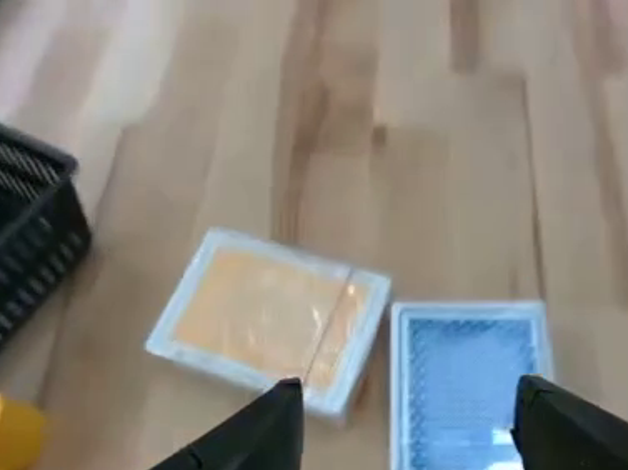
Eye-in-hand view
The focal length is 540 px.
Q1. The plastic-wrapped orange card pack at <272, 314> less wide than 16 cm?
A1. Yes

